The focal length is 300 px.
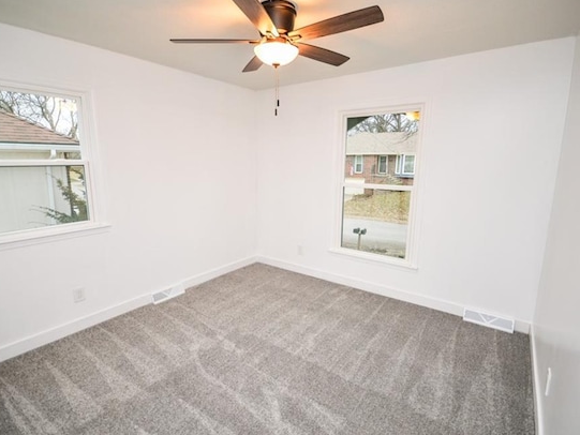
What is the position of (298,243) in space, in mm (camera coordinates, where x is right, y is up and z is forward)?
(109, -357, 4082)

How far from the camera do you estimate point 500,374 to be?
2.20 m

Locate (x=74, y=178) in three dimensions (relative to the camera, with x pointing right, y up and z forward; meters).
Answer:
(-1.90, 0.35, 2.56)

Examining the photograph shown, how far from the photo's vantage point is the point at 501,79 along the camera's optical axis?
2.58m

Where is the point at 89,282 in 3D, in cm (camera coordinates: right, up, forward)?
(-184, -59, 267)

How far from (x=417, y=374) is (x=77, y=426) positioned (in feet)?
7.24

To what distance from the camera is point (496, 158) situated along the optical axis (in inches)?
105

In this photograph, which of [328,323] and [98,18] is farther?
[328,323]

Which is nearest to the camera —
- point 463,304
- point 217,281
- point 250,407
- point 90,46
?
point 250,407

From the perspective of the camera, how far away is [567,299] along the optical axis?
1573 millimetres

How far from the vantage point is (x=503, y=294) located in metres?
2.82

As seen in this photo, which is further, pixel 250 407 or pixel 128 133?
pixel 128 133

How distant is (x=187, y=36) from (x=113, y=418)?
2.66 metres

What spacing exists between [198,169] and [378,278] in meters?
2.46

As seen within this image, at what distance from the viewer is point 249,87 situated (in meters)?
3.89

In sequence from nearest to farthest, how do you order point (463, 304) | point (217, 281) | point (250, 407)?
point (250, 407)
point (463, 304)
point (217, 281)

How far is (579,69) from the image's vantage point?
2.06m

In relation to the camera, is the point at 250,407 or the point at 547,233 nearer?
the point at 250,407

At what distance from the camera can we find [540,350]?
2.12 m

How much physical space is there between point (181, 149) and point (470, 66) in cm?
290

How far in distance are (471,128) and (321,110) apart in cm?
159

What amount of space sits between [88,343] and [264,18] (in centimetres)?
277

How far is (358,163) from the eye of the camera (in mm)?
3551
